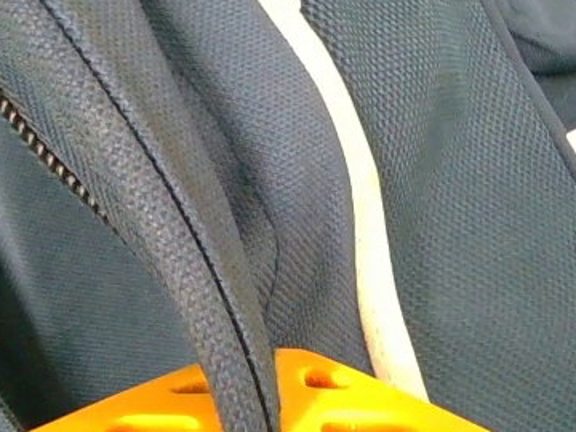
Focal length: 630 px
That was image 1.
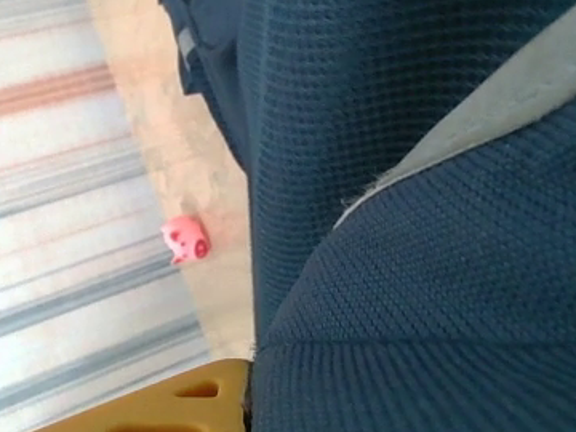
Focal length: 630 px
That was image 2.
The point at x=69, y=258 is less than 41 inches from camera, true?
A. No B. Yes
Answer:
B
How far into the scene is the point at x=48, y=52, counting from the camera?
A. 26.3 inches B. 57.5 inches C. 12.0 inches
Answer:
A
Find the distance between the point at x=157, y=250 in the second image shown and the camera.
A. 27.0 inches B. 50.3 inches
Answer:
A
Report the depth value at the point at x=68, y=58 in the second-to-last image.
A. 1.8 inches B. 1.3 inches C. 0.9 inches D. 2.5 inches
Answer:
D
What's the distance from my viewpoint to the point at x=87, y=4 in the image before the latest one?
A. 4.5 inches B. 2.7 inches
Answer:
B
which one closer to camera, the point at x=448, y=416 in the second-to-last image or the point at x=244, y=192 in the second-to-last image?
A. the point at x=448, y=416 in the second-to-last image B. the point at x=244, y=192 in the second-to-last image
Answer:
A
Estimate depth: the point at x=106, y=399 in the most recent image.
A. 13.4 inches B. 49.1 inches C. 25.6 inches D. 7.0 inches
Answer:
C
